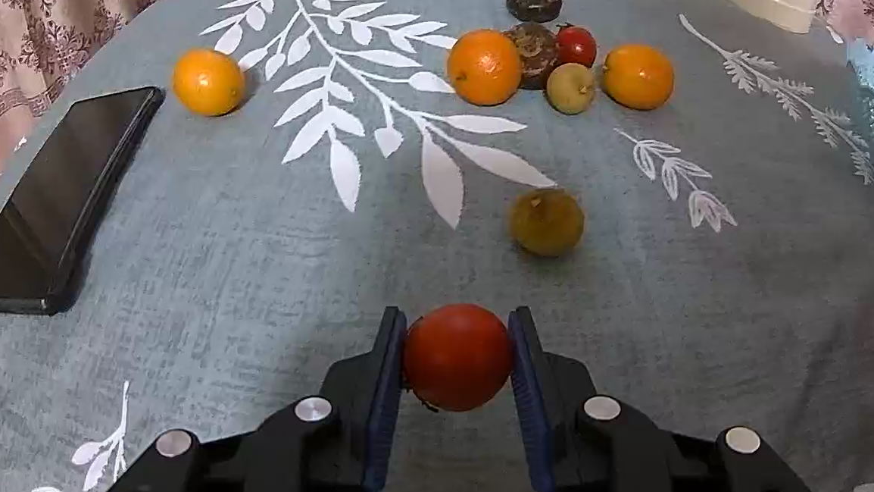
Q1. From the camera's view, a person staring at the green fruit at (570, 88) hears 'look at the black phone'. Which way do they turn, left or right?
A1. left

Q2. From the camera's view, to catch the black phone before it topples sideways into the yellow-green fruit at (544, 220), put the support on its left or right side?
A2. right

Q3. If you scatter-plot the objects' pixel coordinates on matplotlib's default y-up axes without inverting them, which of the black phone or the small red tomato at (576, 46) is plotted higher?
A3. the black phone

